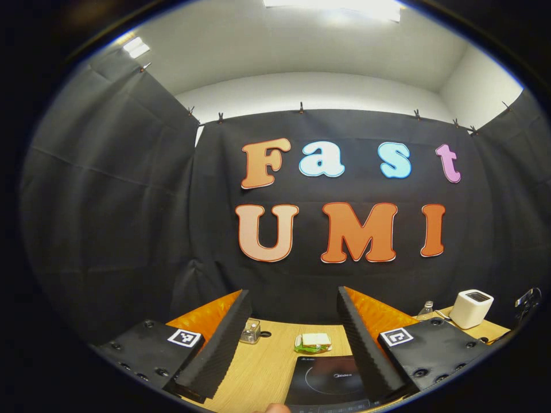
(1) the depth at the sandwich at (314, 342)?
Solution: 0.488 meters
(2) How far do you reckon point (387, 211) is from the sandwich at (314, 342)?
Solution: 0.680 meters
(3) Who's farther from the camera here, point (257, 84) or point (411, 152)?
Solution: point (257, 84)
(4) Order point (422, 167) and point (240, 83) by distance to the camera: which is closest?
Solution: point (422, 167)
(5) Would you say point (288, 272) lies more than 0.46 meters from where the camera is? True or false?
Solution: true
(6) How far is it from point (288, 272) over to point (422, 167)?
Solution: 0.865 meters
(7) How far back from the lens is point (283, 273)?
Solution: 0.785 meters
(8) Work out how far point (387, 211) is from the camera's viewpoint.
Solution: 0.689 meters
